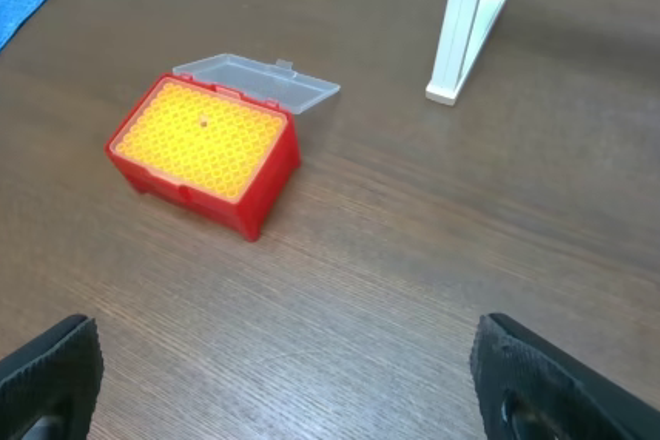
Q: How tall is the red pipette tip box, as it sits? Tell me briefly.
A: As it sits, the red pipette tip box is 60 millimeters tall.
